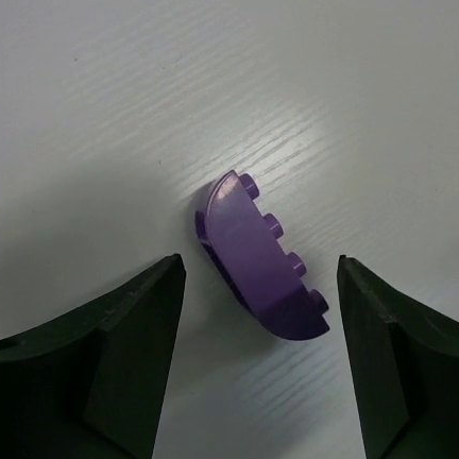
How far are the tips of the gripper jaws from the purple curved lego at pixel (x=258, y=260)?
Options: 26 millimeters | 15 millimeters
15 millimeters
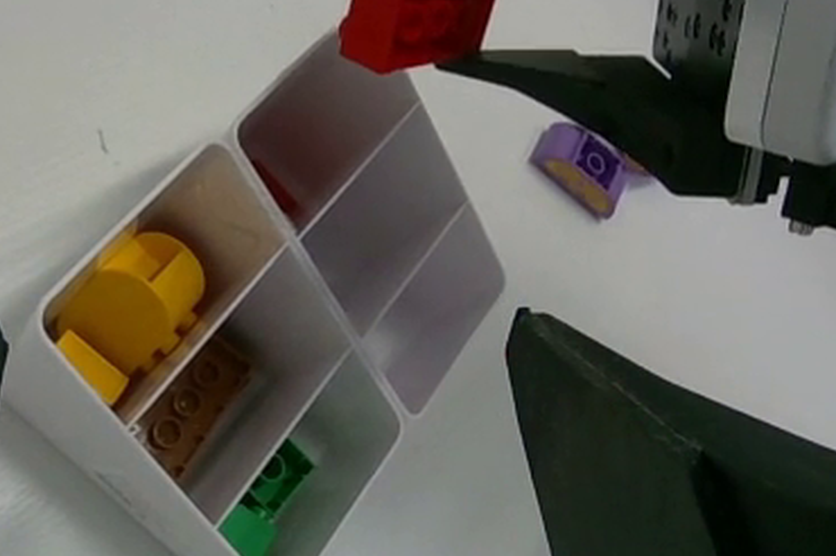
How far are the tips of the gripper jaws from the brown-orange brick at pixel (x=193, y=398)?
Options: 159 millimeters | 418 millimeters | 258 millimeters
258 millimeters
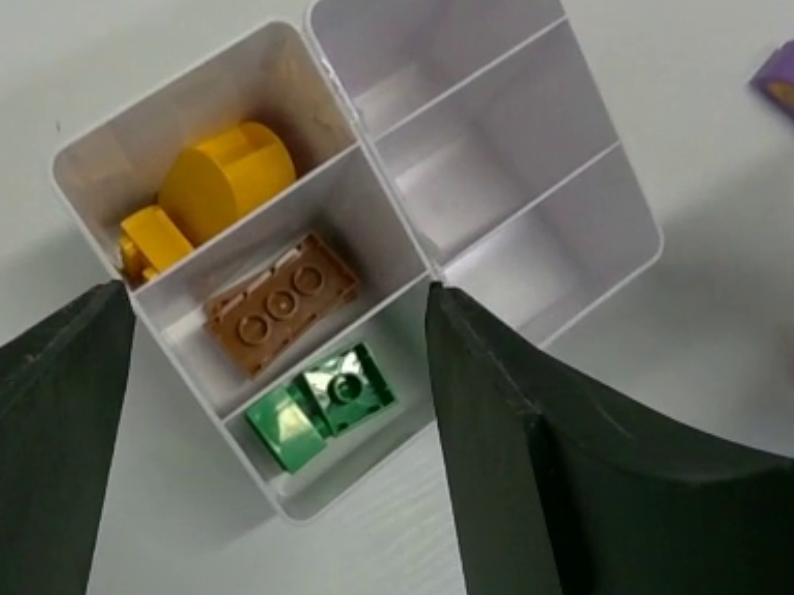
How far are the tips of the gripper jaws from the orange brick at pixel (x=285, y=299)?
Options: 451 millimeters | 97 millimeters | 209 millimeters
209 millimeters
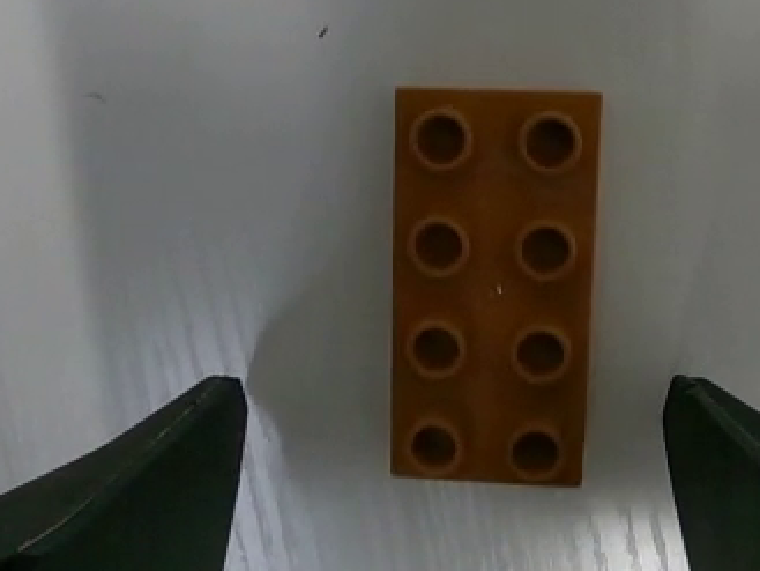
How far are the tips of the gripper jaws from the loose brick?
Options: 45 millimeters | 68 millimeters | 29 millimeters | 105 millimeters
29 millimeters
